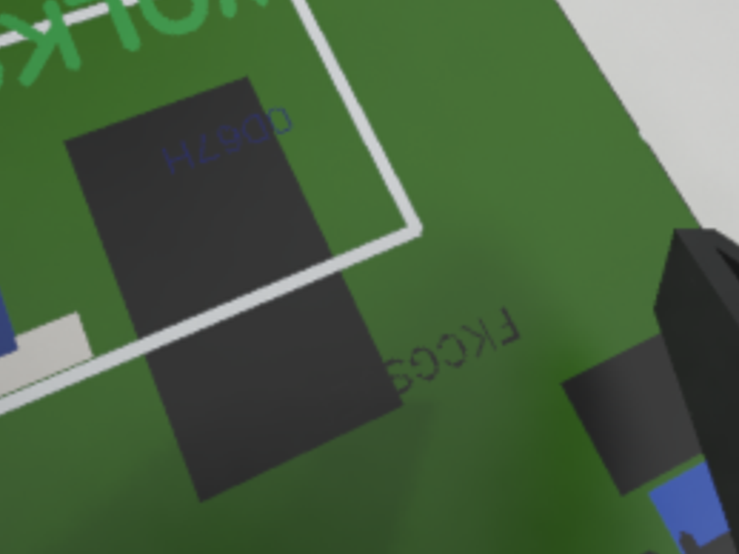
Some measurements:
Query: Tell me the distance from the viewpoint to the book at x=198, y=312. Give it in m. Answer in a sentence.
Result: From the viewpoint of this photo, the book at x=198, y=312 is 0.130 meters away.
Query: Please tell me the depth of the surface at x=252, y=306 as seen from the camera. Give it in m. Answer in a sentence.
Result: The estimated depth of the surface at x=252, y=306 from the camera is 0.132 meters.
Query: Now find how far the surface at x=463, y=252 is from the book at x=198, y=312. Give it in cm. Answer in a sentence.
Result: distance from the book at x=198, y=312 to the surface at x=463, y=252 is roughly 3.9 centimeters
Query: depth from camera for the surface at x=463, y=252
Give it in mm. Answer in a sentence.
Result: From the lens, the surface at x=463, y=252 is about 138 millimeters away.
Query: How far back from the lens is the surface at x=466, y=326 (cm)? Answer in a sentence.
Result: From where the picture was taken, the surface at x=466, y=326 is about 13.5 centimeters away.
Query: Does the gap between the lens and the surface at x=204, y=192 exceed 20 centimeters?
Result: no
